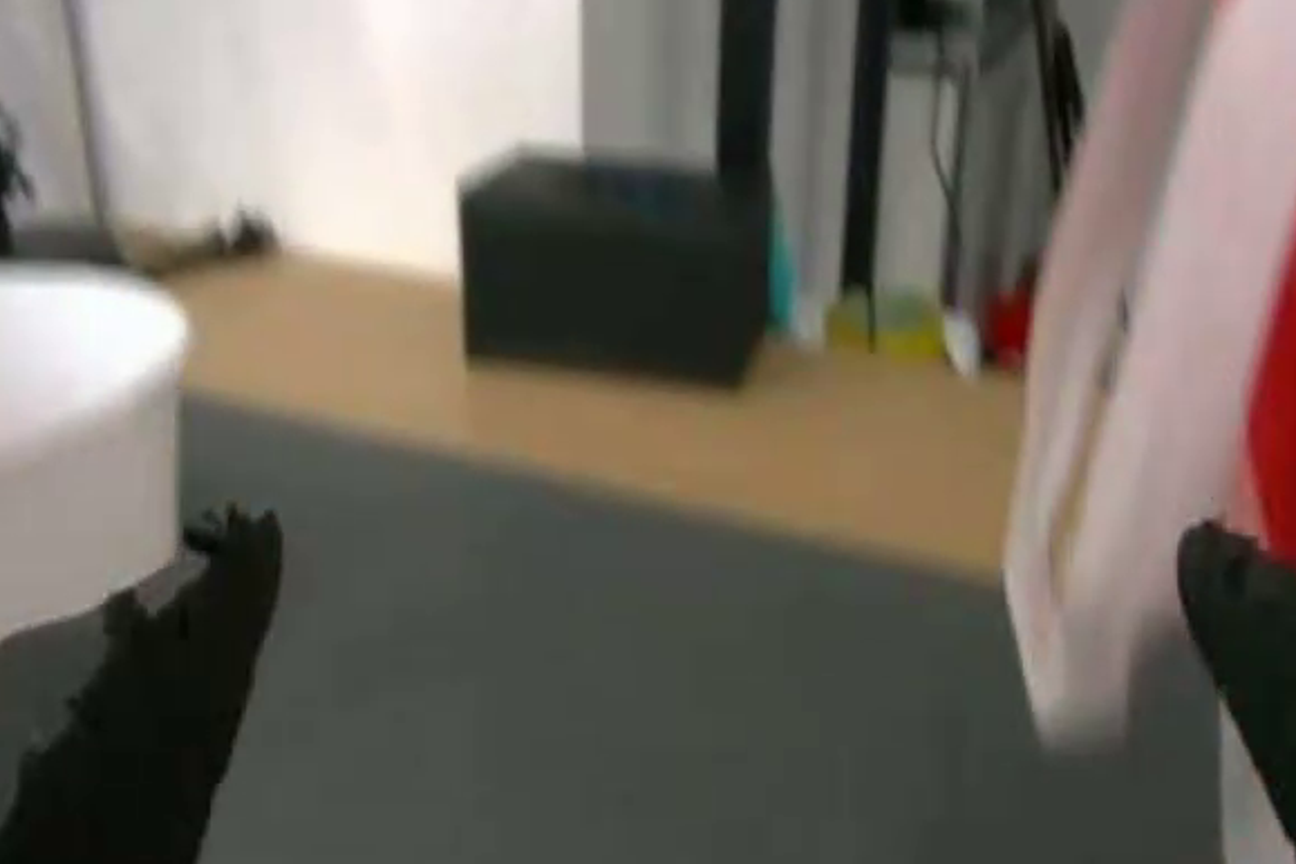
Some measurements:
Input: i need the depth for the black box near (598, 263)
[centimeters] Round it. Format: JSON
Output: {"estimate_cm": 74}
